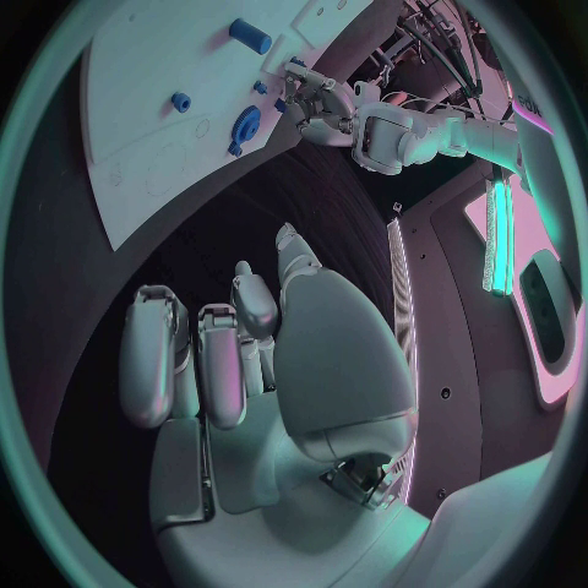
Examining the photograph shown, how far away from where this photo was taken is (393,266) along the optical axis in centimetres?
211.1

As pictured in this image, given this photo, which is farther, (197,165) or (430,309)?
(430,309)

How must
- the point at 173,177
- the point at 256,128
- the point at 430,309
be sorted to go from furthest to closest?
the point at 430,309 > the point at 256,128 > the point at 173,177

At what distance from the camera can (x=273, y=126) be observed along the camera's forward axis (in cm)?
33.3

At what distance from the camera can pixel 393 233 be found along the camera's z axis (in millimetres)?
2500

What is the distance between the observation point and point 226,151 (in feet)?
0.781

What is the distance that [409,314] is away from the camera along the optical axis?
1574 millimetres

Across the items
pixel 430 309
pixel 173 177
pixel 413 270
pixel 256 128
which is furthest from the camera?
pixel 413 270

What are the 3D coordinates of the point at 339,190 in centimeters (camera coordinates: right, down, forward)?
(56.1, -92.5, 165.7)

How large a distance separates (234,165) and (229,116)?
0.167 meters

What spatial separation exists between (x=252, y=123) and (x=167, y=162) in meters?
0.150

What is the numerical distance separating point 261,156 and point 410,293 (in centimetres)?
203.5

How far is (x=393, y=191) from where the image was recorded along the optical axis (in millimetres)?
2400

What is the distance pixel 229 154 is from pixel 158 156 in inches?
6.56

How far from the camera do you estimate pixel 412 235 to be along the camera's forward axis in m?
2.095

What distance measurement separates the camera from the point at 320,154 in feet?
5.417

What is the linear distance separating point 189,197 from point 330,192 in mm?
1484

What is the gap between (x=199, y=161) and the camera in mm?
195

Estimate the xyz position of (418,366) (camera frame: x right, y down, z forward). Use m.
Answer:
(1.216, 0.549, 1.228)

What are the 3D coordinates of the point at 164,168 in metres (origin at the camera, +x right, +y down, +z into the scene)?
(-0.148, -0.120, 0.142)

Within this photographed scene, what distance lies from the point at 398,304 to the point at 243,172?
79.00 inches

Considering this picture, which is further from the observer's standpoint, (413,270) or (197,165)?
(413,270)

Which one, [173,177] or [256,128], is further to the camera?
[256,128]
